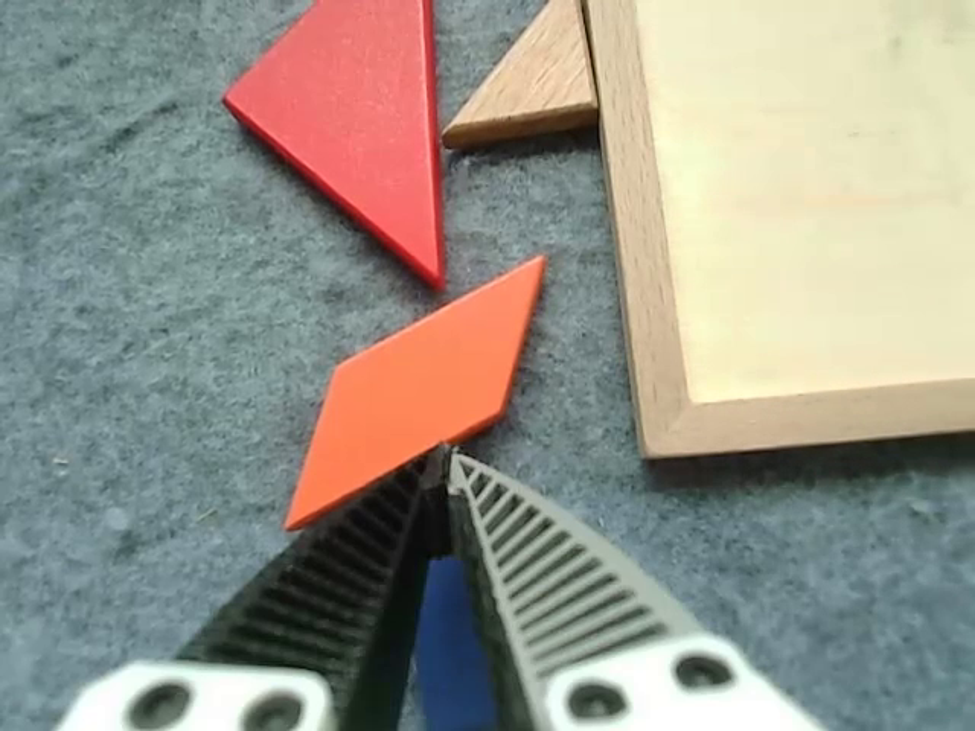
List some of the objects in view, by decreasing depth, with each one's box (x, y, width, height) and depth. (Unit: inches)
red triangle block: [224, 0, 221, 288], 6.0 in
brown wooden triangle block: [442, 0, 157, 148], 5.9 in
wooden tray: [587, 0, 388, 455], 5.8 in
red triangle block: [285, 257, 259, 273], 5.4 in
blue block: [416, 559, 81, 172], 5.0 in

